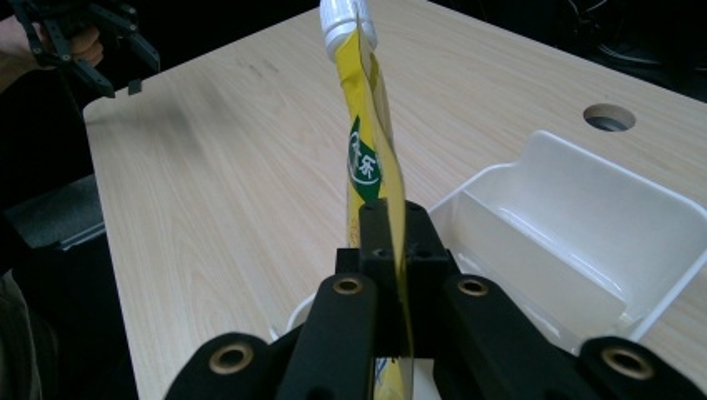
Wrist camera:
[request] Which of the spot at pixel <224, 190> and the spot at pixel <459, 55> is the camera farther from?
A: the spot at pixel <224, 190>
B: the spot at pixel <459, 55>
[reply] B
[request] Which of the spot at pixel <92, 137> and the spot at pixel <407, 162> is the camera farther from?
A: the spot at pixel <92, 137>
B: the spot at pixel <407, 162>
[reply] A
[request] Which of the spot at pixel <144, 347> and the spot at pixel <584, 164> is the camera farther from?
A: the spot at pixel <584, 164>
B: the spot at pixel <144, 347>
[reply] B
